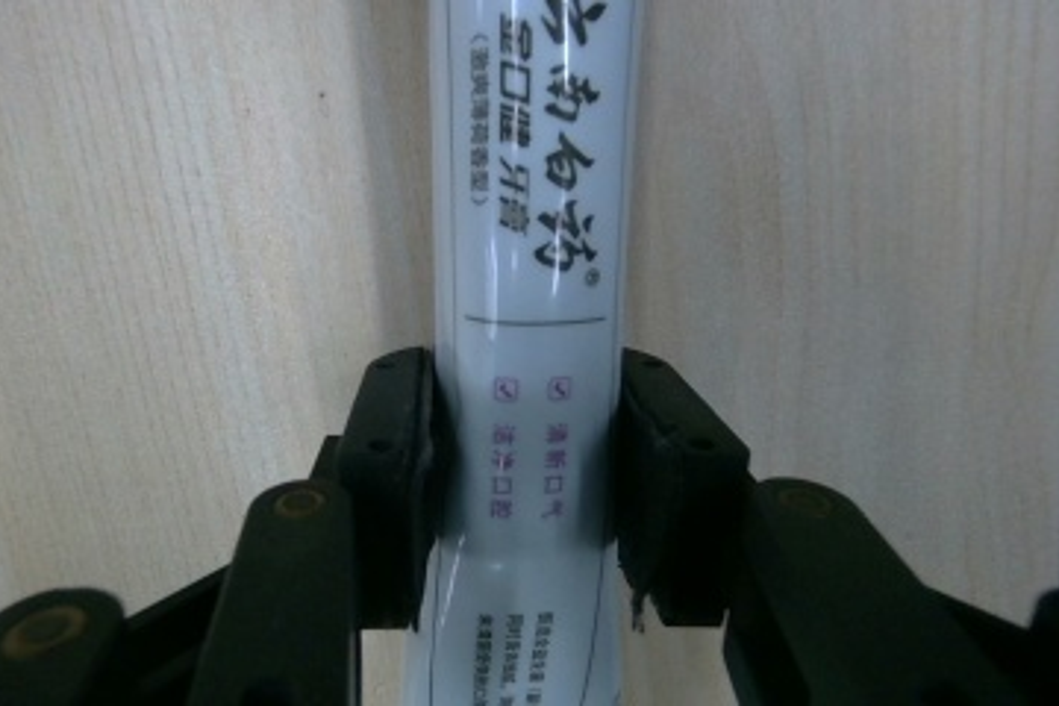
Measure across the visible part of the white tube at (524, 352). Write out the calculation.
True size ≈ 2.0 cm
Edge pixels: (435, 350), (617, 355)
Apparent size = √((617 - 435)² + (355 - 350)²) = 182 px
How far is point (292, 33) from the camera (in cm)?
9.9
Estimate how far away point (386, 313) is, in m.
0.11
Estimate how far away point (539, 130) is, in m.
0.06
